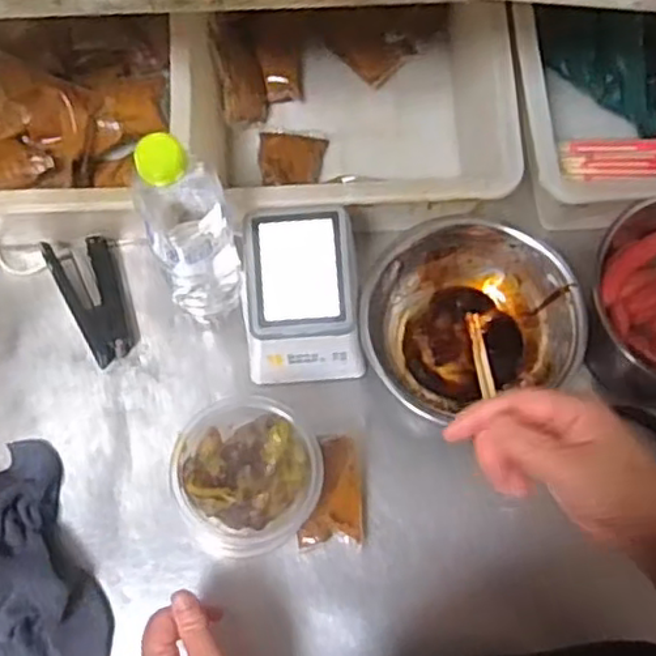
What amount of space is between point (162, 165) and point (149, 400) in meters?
0.246

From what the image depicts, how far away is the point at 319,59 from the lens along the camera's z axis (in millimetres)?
801

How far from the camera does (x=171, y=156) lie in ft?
1.718

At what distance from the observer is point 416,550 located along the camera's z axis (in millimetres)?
640

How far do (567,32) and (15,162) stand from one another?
502 mm

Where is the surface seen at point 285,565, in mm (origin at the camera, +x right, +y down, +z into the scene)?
(-36, 199, 636)

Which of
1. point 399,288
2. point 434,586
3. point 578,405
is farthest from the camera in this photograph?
point 399,288

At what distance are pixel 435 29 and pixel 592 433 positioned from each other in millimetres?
537

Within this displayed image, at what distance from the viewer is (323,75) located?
0.799 meters

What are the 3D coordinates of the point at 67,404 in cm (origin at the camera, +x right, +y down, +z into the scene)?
(-22.8, 6.8, 68.3)

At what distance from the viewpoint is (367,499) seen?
65.6cm

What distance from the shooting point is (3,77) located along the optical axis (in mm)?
707

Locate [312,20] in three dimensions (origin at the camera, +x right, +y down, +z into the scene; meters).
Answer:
(-0.014, -0.294, 0.792)

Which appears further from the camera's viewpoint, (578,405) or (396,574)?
(396,574)

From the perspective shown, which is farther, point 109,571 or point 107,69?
point 107,69

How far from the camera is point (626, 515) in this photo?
394 millimetres

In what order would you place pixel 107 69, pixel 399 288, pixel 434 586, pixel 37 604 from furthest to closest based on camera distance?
1. pixel 107 69
2. pixel 399 288
3. pixel 434 586
4. pixel 37 604

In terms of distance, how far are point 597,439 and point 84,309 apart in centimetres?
46.5

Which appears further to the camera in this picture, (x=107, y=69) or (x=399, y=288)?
(x=107, y=69)

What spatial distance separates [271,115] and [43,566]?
0.466m

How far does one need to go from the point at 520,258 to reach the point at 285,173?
22.5cm

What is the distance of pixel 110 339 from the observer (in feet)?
2.292

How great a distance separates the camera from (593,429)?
40.7 cm
